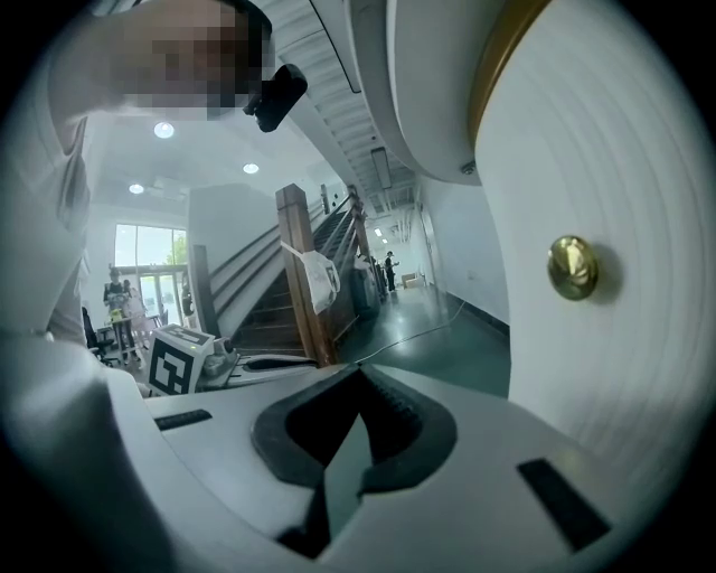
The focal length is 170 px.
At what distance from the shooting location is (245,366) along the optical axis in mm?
177

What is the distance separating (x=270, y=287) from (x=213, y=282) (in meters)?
0.889

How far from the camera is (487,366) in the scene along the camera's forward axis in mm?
734

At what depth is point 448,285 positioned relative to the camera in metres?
2.539

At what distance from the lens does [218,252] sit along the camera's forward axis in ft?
5.612

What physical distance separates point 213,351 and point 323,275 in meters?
0.850

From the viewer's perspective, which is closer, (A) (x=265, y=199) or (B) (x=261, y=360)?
(B) (x=261, y=360)

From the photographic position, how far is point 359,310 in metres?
2.340

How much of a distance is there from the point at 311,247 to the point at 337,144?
2.009 m

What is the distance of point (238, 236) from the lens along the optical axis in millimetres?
2051

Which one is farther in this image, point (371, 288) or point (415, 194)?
point (415, 194)

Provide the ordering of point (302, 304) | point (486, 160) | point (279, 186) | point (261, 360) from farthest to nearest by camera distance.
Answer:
point (279, 186) > point (302, 304) > point (261, 360) > point (486, 160)

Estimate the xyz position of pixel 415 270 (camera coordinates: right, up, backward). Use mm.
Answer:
(1582, 360, -4711)

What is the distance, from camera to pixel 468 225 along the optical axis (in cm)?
130.4

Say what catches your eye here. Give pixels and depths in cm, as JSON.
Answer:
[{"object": "wooden staircase", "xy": [294, 280], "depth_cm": 99.9}]

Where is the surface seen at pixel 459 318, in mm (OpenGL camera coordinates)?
(1010, -364, -1568)

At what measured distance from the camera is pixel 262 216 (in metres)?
2.588

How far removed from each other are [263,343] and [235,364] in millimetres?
1660
